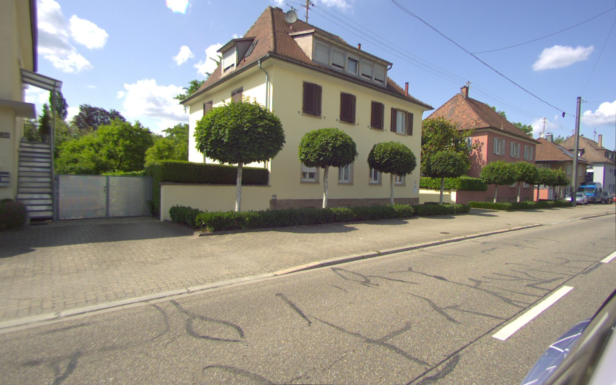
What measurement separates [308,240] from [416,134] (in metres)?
15.3

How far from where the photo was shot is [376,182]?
18.5 m

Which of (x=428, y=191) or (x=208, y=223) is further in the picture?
(x=428, y=191)

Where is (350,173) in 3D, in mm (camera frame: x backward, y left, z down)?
(-17484, -2557, -821)

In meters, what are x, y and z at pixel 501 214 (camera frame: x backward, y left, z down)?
(-19.37, -12.02, 1.49)

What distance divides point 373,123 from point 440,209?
5830 mm

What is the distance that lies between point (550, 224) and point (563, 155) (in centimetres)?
3643

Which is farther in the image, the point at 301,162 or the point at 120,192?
the point at 301,162

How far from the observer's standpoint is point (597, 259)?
7232 mm

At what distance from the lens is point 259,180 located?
13843mm

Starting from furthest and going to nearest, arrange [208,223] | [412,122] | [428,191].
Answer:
1. [428,191]
2. [412,122]
3. [208,223]

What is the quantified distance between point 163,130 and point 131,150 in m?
15.9

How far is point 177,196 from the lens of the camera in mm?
11593

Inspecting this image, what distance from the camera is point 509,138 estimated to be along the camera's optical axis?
3059 cm

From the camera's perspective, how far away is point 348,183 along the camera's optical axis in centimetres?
1711

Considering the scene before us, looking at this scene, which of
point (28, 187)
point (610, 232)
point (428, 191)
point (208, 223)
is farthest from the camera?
point (428, 191)

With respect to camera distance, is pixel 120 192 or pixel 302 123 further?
pixel 302 123

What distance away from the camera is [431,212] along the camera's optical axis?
16105 millimetres

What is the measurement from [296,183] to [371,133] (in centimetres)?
604

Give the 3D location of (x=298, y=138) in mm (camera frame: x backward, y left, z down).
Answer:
(-14917, 254, -2271)

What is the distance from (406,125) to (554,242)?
12247mm

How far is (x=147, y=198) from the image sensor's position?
12.4 meters

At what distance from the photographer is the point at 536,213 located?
2121 centimetres
